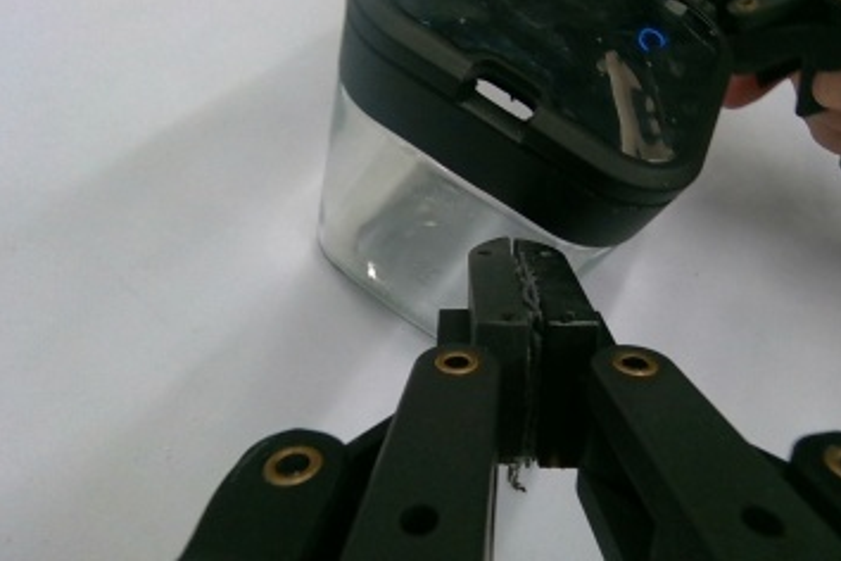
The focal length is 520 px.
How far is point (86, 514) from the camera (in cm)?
10.8
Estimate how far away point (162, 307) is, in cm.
13.5
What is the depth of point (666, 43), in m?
0.114
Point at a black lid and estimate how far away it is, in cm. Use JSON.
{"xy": [606, 58], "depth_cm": 10.2}
